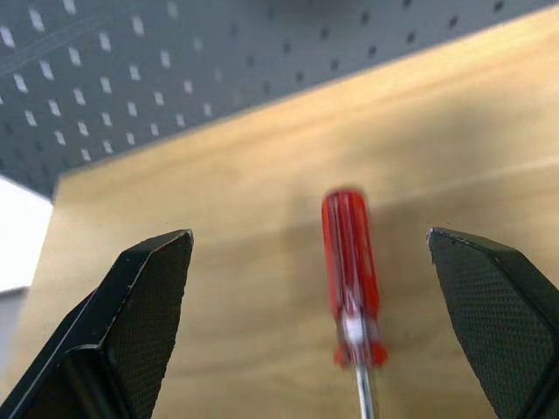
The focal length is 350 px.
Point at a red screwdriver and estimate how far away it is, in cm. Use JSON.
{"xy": [354, 292], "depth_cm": 16.0}
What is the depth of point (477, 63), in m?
0.209
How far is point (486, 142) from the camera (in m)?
0.187
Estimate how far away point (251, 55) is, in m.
0.249
